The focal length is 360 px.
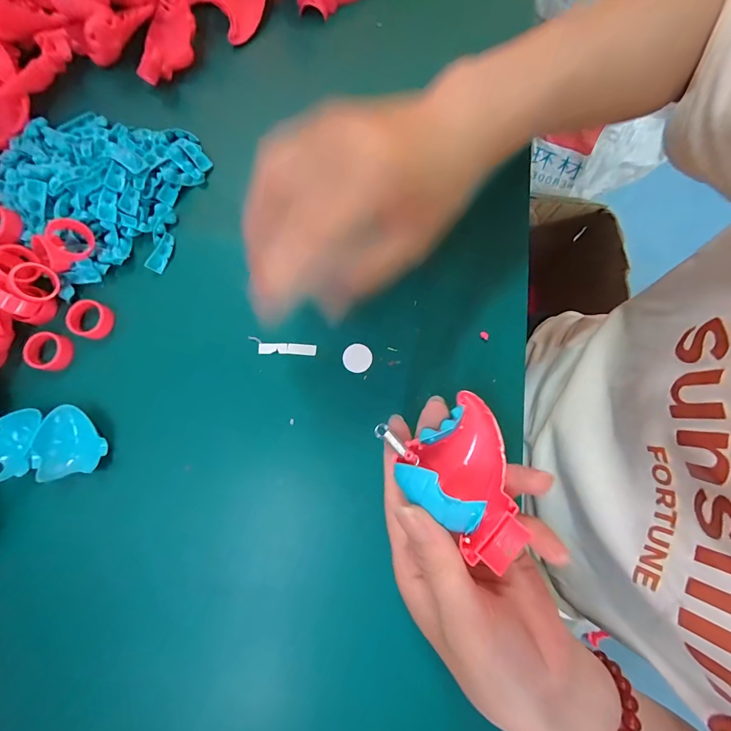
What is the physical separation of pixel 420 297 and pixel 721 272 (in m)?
0.166

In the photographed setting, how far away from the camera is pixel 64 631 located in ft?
1.053

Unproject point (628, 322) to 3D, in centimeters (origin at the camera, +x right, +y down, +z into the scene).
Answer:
(21.6, -3.6, 29.6)

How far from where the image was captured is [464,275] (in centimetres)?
26.0

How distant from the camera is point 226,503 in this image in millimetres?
530

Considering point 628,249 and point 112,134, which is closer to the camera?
point 112,134

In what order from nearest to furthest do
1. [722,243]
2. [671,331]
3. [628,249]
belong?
[722,243]
[671,331]
[628,249]

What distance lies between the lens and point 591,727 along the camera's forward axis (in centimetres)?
17.4

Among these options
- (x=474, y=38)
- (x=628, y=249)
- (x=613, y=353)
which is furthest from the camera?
(x=628, y=249)

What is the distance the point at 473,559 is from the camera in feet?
0.505

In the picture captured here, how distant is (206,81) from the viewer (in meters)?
0.307

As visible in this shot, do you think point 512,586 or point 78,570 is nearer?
point 512,586

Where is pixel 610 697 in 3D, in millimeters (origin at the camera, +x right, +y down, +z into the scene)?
(125, 170, 185)

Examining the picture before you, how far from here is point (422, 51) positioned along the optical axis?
1.458 feet

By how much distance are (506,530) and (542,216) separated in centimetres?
73.1

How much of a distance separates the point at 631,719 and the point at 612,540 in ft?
0.287

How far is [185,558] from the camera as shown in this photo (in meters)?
0.456

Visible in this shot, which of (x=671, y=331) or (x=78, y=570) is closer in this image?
(x=671, y=331)

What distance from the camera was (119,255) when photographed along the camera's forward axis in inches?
10.05

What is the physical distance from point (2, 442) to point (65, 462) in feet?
0.161

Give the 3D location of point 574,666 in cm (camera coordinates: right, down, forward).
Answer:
(10.1, 14.6, 17.5)

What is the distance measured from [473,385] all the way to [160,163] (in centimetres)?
28.1

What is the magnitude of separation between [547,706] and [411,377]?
176mm
